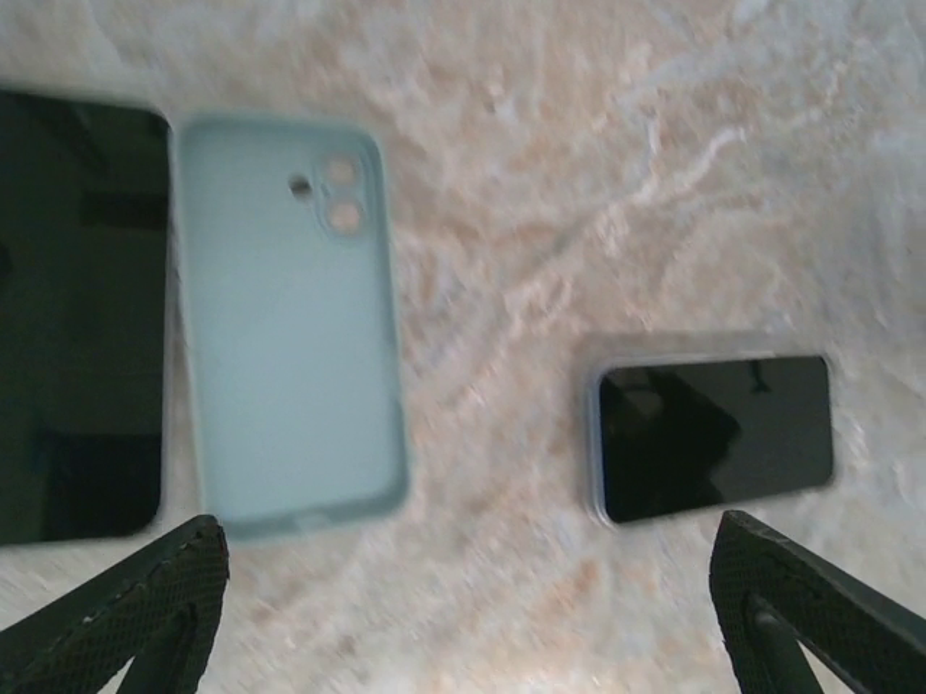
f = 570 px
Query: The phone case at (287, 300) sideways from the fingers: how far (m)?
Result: 0.067 metres left
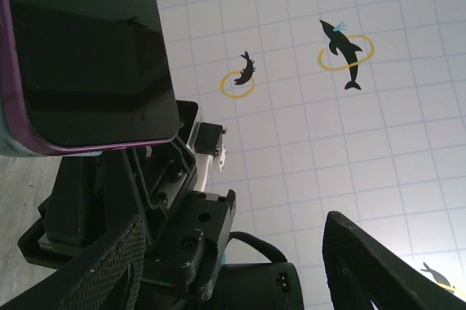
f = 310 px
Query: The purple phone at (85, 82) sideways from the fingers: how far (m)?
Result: 0.048 metres left
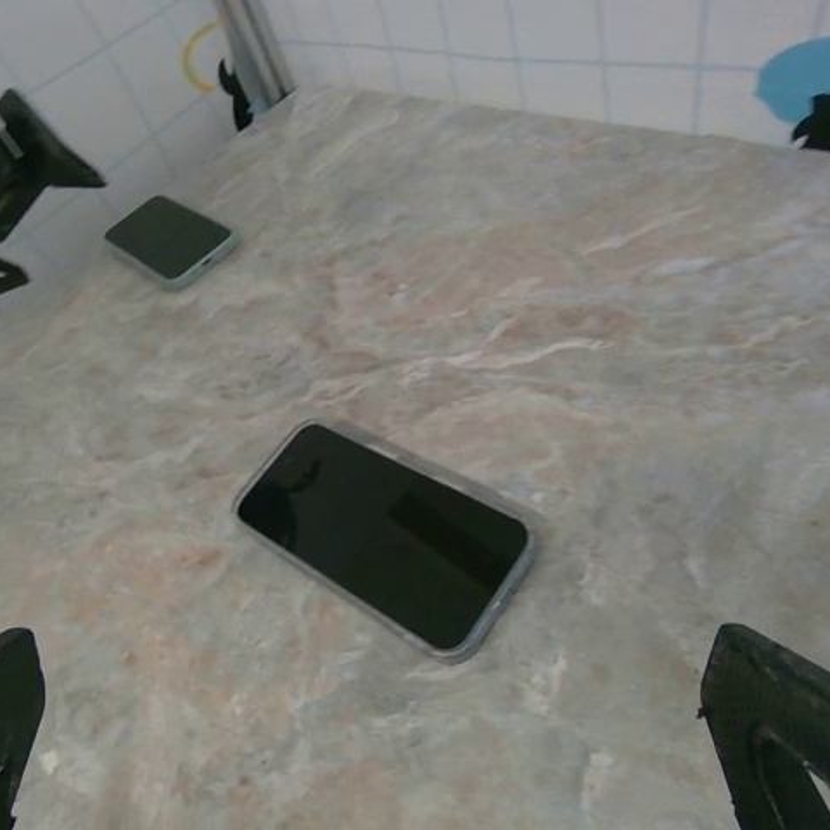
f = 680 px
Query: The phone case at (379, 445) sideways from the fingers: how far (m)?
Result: 0.005 metres right
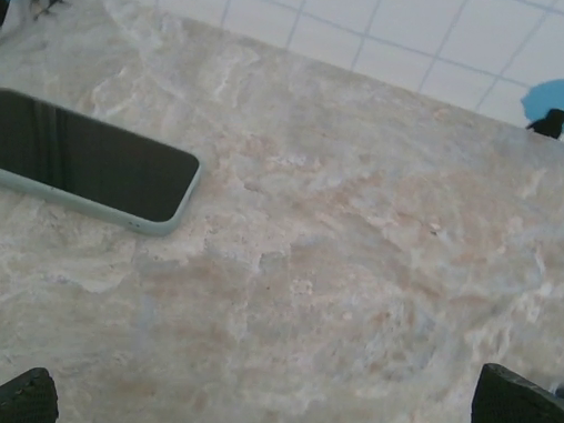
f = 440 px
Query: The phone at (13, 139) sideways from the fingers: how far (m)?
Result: 0.150 metres left
